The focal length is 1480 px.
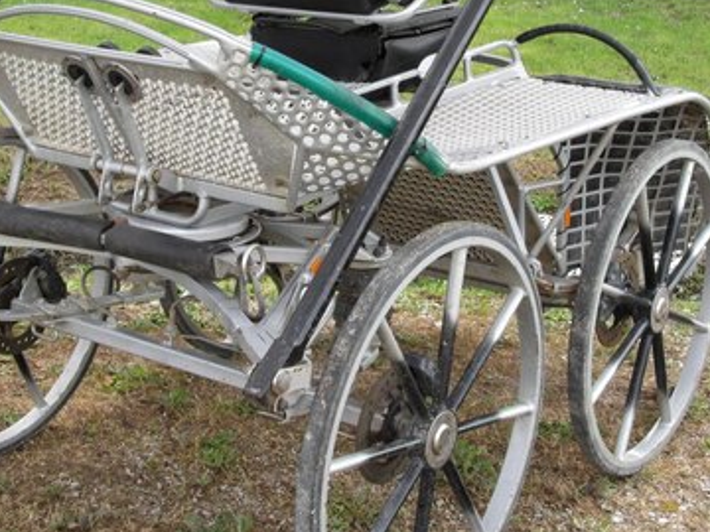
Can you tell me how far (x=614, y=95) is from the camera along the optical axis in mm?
3592

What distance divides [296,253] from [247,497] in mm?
772

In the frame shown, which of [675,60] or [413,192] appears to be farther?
[675,60]

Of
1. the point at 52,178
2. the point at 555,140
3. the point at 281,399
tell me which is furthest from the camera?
the point at 52,178

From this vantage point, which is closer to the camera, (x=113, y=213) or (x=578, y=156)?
(x=113, y=213)

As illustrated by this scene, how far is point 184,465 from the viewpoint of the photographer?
12.0 feet

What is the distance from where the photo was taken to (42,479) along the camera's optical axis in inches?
140

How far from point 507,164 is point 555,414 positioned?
94 cm

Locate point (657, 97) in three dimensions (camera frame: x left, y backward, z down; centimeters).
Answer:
(-72, -356, -40)

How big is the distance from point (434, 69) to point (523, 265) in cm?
49

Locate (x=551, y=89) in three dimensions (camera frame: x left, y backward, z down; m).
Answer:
(-0.48, -3.61, -0.43)

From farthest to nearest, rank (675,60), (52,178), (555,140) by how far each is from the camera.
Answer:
(675,60) → (52,178) → (555,140)

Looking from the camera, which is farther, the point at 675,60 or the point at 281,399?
the point at 675,60

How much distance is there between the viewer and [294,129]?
2668mm

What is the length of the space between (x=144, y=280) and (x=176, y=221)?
56 cm

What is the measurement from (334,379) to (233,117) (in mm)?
526

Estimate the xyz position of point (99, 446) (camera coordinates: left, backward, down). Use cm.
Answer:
(65, -376, 46)

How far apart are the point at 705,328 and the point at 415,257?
1.54 m

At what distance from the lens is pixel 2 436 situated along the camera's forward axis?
367 centimetres

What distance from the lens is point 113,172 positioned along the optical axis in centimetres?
291

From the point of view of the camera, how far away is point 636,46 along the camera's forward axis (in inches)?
334

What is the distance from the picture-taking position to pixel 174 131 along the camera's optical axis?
9.17 feet

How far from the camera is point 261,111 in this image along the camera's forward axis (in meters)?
2.64
